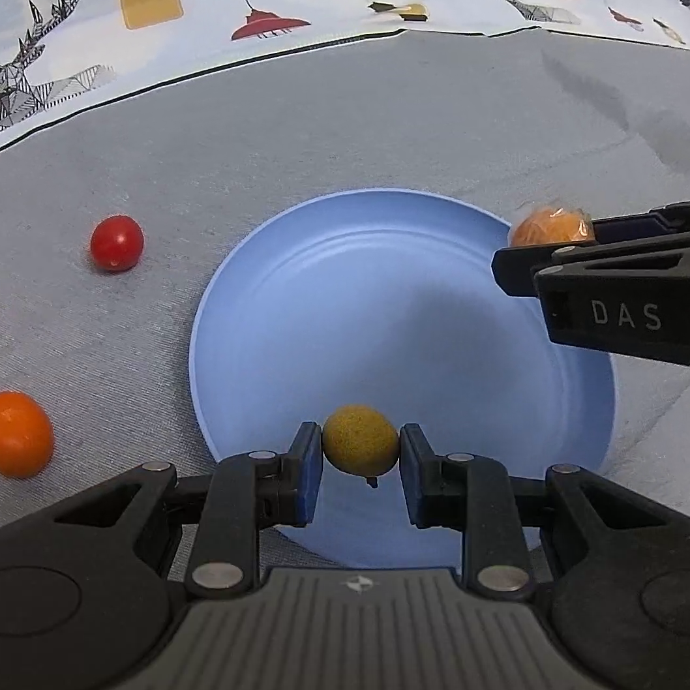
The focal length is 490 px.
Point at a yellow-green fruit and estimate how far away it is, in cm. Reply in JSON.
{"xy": [360, 447], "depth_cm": 13.7}
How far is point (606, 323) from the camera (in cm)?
10.5
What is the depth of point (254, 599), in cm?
5.5
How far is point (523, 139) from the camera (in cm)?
35.4
